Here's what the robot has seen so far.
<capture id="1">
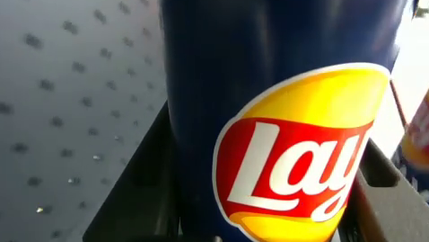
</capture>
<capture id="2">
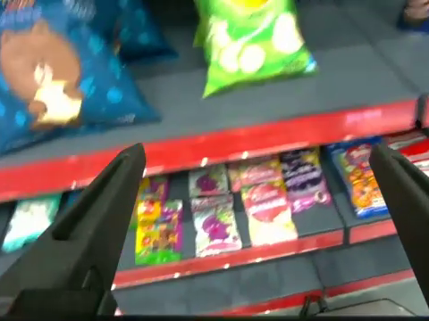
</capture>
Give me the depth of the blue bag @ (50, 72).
14 inches.
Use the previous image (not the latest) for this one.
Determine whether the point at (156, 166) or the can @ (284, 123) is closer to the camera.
The can @ (284, 123).
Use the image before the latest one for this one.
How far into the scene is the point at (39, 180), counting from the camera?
8 inches.
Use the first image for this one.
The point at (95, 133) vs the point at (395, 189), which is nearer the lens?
The point at (395, 189).
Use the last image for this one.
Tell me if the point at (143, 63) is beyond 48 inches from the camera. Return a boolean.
False
